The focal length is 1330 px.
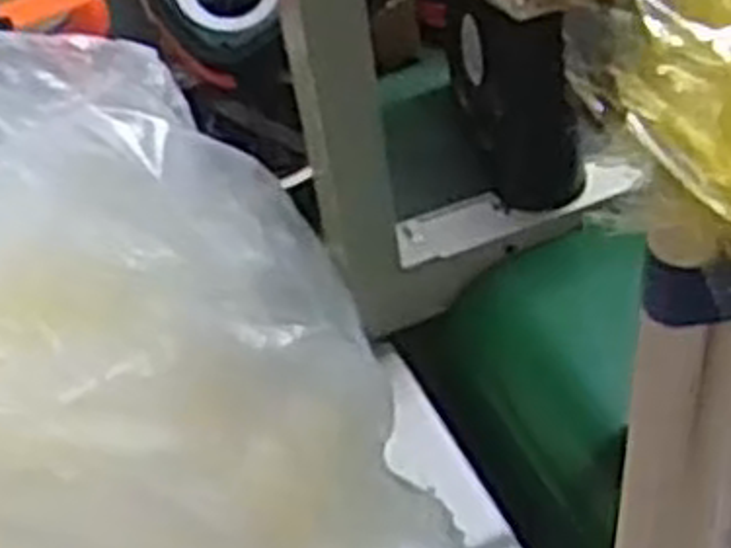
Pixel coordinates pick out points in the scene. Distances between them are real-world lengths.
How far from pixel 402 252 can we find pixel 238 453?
10.54 inches

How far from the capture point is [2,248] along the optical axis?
0.784m

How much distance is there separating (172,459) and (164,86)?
0.915ft

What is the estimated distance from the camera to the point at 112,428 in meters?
0.744

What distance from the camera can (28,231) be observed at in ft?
2.587

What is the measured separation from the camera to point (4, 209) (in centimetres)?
79.3

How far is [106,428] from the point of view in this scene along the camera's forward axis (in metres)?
0.744

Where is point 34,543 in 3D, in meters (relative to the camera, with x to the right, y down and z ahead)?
(-0.145, 0.122, 0.630)

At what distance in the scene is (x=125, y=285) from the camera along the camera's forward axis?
78.5 cm

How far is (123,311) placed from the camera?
0.782m

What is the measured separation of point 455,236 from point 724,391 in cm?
58.4

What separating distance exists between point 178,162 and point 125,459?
20.0 centimetres

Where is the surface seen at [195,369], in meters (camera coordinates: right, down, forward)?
(-0.088, 0.053, 0.749)

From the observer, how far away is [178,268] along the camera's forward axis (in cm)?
79.0

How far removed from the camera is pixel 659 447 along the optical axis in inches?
16.55

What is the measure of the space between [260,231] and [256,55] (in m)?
0.229

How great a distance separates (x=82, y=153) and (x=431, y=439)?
28.9 centimetres

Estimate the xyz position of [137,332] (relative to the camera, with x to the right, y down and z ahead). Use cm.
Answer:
(-12.3, 3.4, 78.1)
